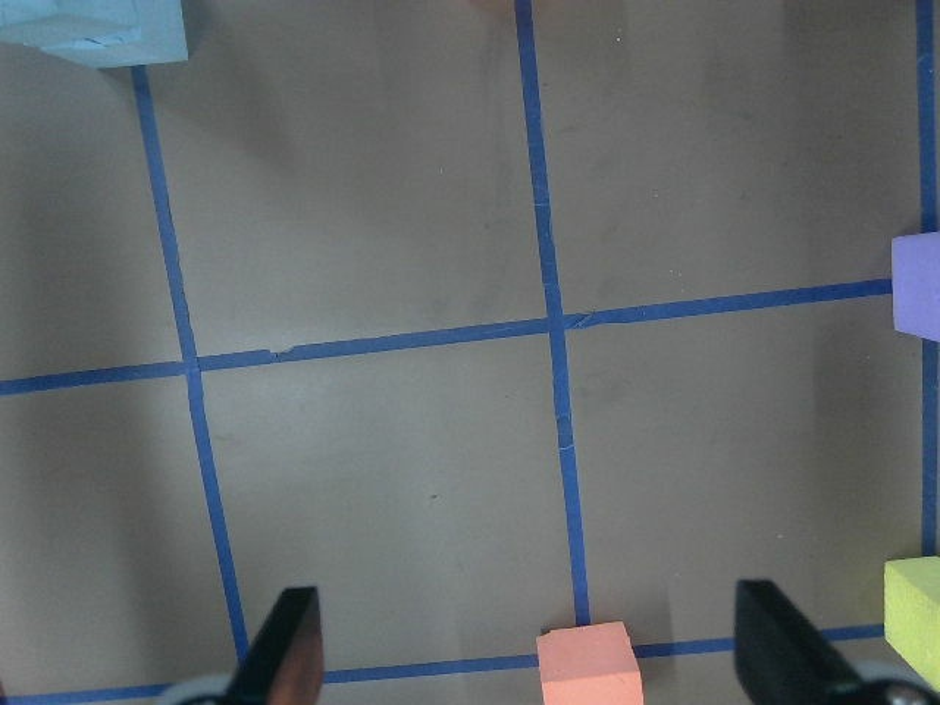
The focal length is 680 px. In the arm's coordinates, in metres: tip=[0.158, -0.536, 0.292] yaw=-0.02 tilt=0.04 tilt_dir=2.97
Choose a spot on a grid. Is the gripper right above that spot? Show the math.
Grid: pixel (555, 323)
Where the gripper would land: (511, 393)
Gap right in the image: about 0.029 m
Gap up in the image: about 0.046 m
Image right, in the arm's axes = (cos(yaw), sin(yaw)) = (cos(-0.02), sin(-0.02)) = (1.000, -0.020)
Image up, in the arm's axes = (-sin(yaw), cos(yaw)) = (0.020, 1.000)
Move = gap right * image right + gap up * image up = 0.029 * (1.000, -0.020) + 0.046 * (0.020, 1.000) = (0.030, 0.045) m
Goal = tip + move = (0.158, -0.536) + (0.030, 0.045) = (0.188, -0.491) m
Length of the move = sqrt(0.030^2 + 0.045^2) = 0.054 m
Lined up (within 0.02 m)? 0.054 >= 0.02, so no
